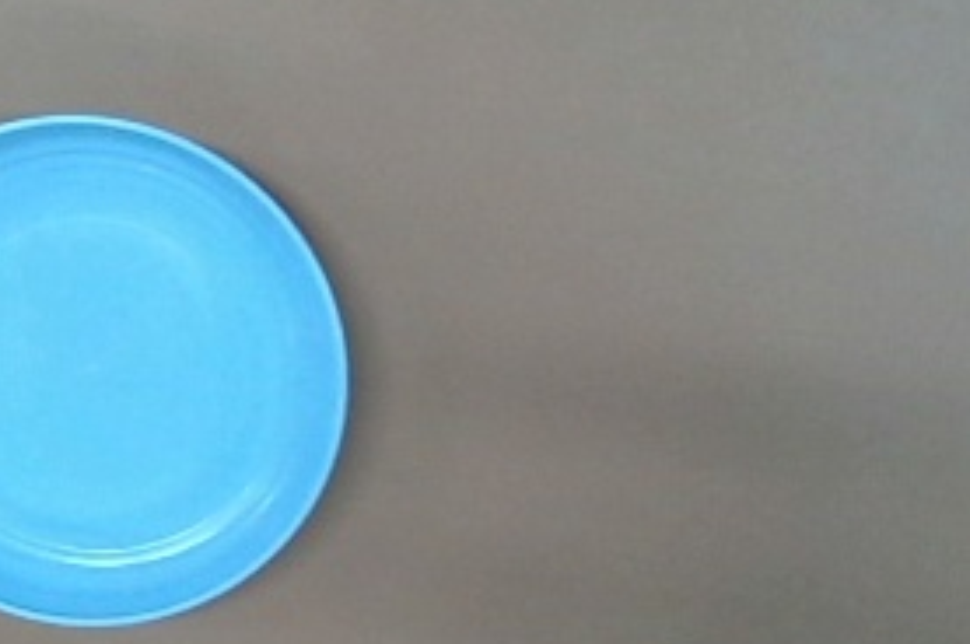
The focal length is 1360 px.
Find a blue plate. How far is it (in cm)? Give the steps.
Location: (78, 344)
Opposite edges: (84, 117), (84, 624)
Size in pixels = 624 - 117 = 507 px
Physical size ≈ 19.9 cm
Depth = focal length * physical size / size in pixels = 1360 * 19.9 / 507 = 53.4 cm
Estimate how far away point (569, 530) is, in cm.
54.4
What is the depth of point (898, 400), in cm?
53.2
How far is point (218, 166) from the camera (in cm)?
49.4
